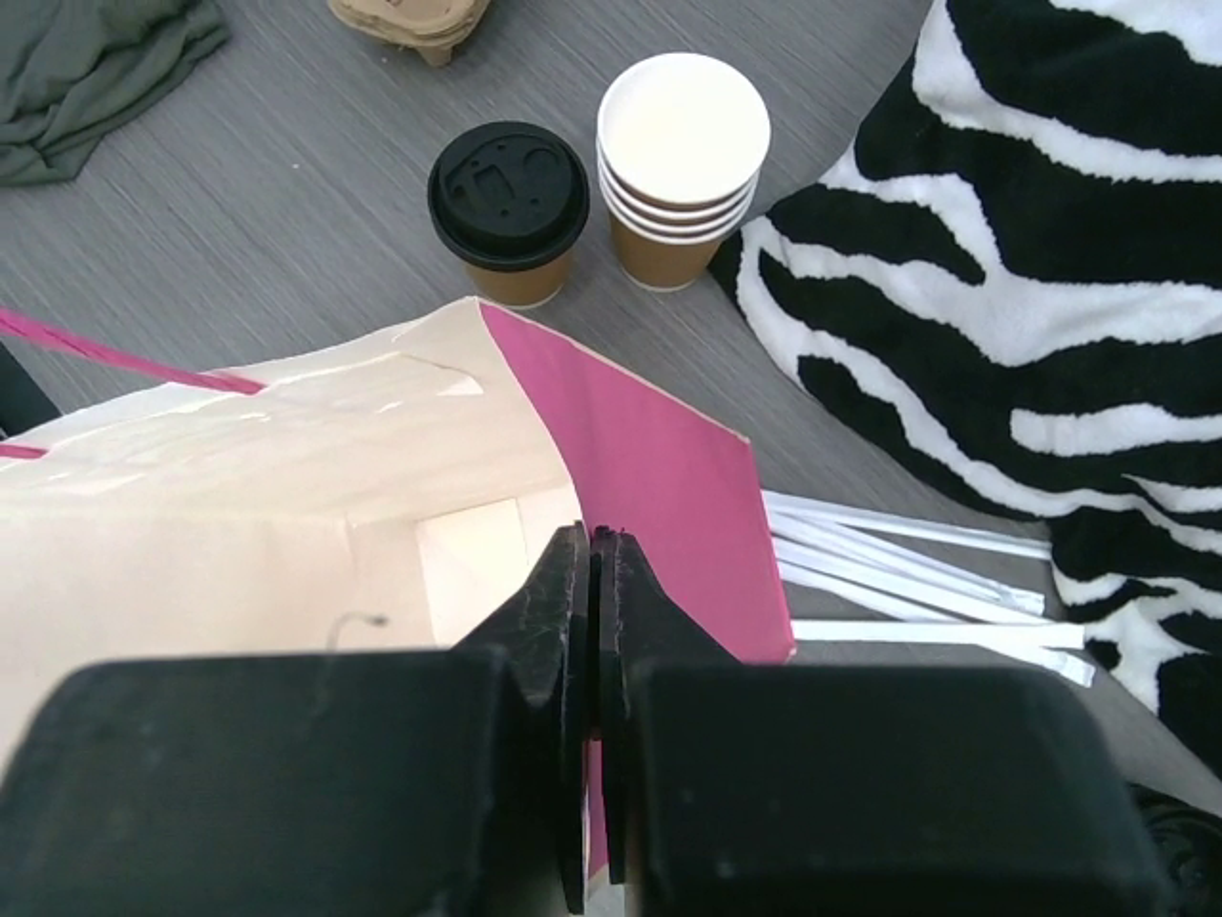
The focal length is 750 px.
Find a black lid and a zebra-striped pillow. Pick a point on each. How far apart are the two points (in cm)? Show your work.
Black lid: pixel (506, 186), depth: about 40.1 cm
Zebra-striped pillow: pixel (990, 287), depth: about 38.3 cm
Offset in the image plane: about 25.8 cm
Depth offset = 40.1 - 38.3 = 1.8 cm
Straight-line distance = sqrt(offset in the image plane^2 + depth offset^2) = sqrt(25.8^2 + 1.8^2) = 25.9 cm
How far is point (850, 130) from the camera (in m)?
0.532
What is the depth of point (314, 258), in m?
0.496
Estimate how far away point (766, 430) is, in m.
0.483
